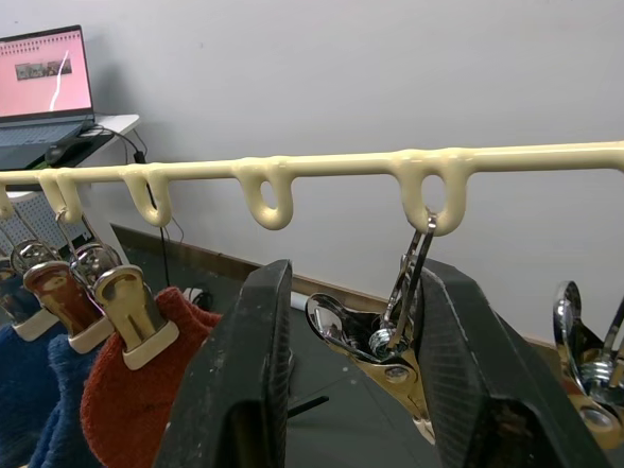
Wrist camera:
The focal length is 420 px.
i need the depth for the surface at (99, 383)
Report lengths in meters. Roughly is fine. Digits only.

0.14

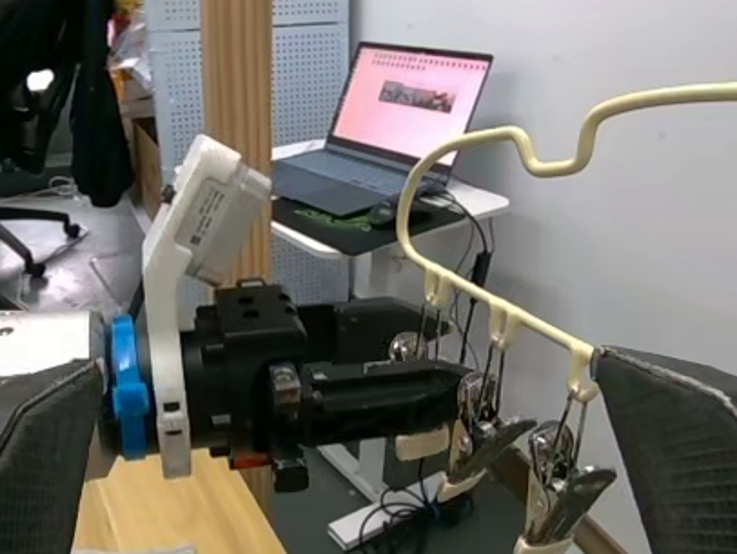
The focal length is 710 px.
i need the depth for the laptop @ (402, 102)
Report lengths in meters. Roughly is fine. Digits only.

1.44

